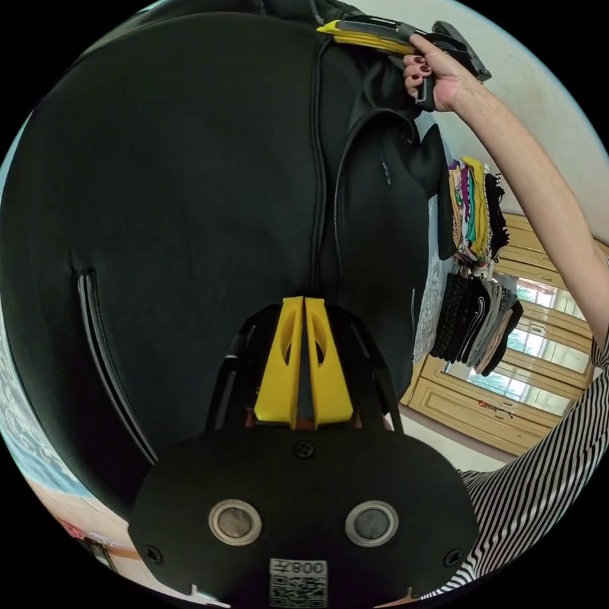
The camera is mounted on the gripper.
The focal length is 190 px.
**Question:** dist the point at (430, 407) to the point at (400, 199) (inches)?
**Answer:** 82.3

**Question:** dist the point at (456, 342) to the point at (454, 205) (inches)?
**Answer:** 23.9

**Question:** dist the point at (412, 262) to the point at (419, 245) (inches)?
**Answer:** 1.5

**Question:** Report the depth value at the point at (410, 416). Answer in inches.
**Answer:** 63.1

